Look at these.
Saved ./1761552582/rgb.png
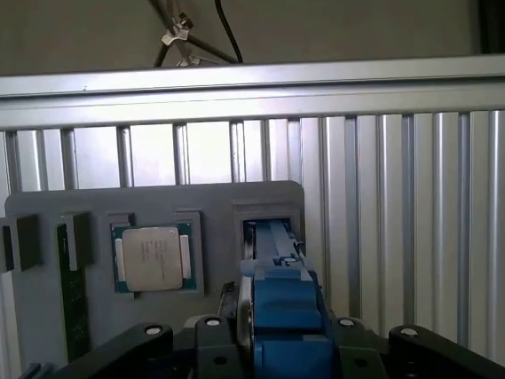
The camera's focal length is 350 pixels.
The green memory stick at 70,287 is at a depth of 22 cm.
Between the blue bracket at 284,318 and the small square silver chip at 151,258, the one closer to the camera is the blue bracket.
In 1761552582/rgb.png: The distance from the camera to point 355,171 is 25 cm.
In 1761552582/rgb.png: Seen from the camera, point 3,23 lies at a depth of 103 cm.
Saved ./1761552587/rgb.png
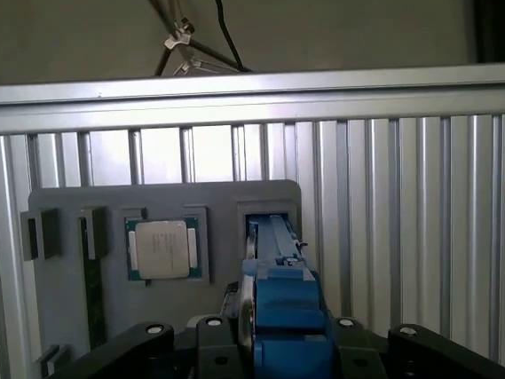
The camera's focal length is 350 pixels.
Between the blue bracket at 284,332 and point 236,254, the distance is 15 cm.
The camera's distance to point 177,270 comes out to 25 cm.
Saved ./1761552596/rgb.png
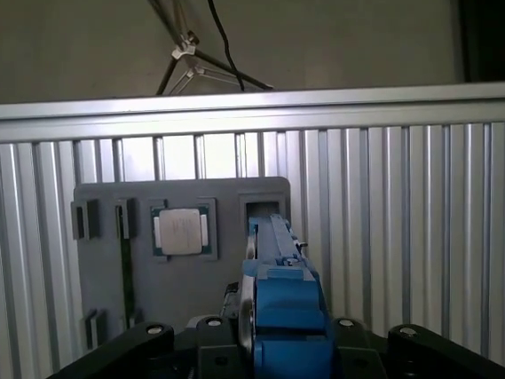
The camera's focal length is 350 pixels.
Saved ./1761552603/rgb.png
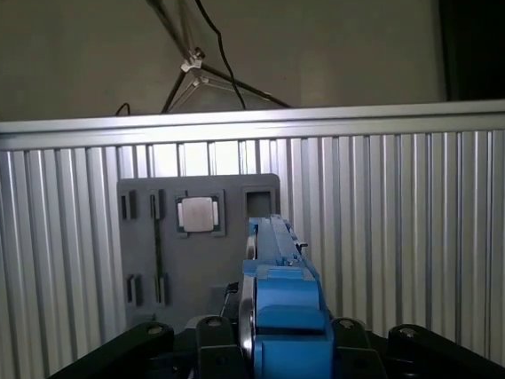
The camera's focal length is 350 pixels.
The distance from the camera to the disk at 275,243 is 17 cm.
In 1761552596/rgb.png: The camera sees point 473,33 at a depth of 109 cm.
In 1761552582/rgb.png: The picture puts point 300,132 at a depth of 25 cm.
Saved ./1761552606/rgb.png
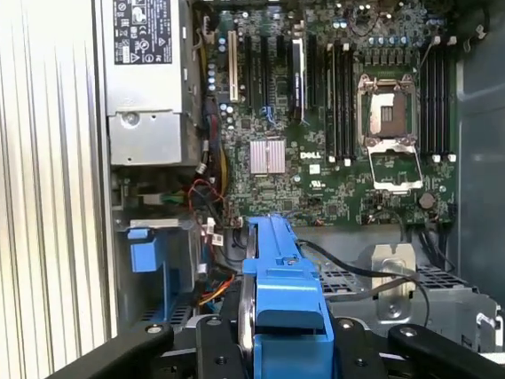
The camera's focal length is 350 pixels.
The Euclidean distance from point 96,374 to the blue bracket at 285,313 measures 5 cm.
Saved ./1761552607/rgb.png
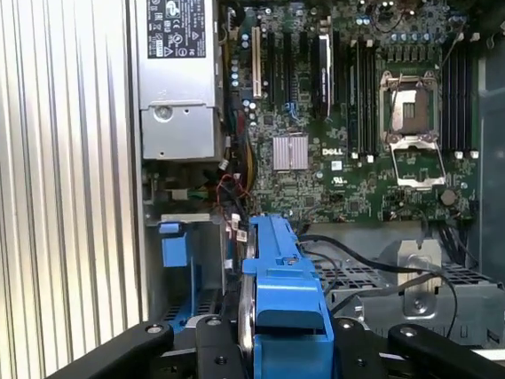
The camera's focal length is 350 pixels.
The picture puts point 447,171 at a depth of 47 cm.
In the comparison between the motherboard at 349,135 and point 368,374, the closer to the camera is point 368,374.
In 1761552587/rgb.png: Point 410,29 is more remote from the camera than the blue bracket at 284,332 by 95 cm.
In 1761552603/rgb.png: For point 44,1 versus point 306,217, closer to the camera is point 306,217.
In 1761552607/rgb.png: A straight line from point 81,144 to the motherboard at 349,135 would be 36 cm long.
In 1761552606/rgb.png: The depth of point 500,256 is 39 cm.
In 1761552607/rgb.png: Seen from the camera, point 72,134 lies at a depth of 47 cm.
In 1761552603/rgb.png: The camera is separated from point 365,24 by 124 cm.
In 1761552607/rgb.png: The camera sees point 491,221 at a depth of 45 cm.
